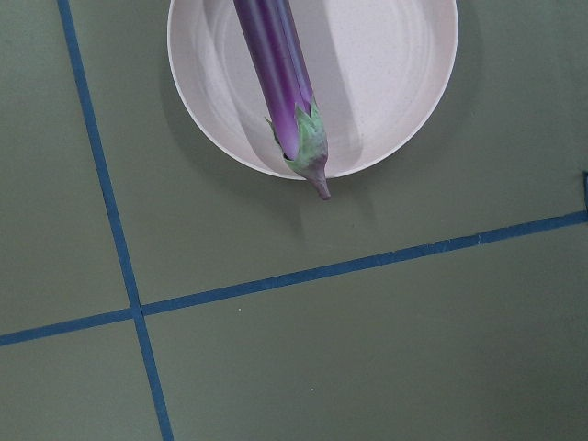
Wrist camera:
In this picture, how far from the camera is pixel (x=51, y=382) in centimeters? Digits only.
40
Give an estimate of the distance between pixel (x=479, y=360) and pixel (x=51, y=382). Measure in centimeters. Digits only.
39
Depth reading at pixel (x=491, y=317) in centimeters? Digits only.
37
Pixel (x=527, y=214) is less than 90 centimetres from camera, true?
Yes.
